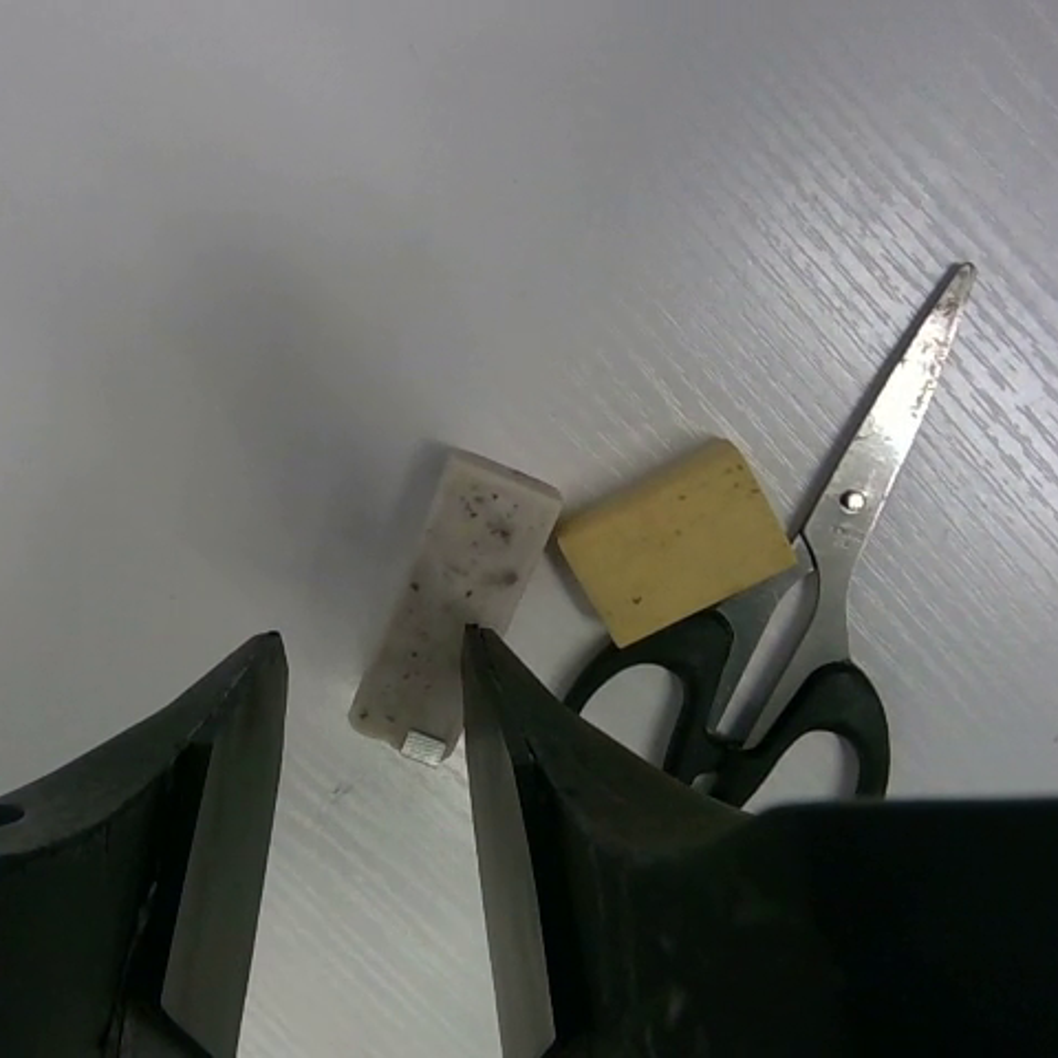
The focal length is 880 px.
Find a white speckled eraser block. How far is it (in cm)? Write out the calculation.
Position in the image: (494, 516)
Endpoints: (404, 590), (502, 629)
Apparent span = √((502 - 404)² + (629 - 590)²) = 105 px
Physical span ≈ 1.9 cm
Distance from the camera = focal length · physical span / apparent span = 880 · 1.9 / 105 = 15.9 cm
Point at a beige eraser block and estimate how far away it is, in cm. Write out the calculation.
Position in the image: (695, 534)
Endpoints: (587, 593), (763, 497)
Apparent span = √((763 - 587)² + (593 - 497)²) = 200 px
Physical span ≈ 3.2 cm
Distance from the camera = focal length · physical span / apparent span = 880 · 3.2 / 200 = 14.1 cm
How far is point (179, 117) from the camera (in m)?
0.146
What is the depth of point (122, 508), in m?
0.166
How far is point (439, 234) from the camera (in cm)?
14.4
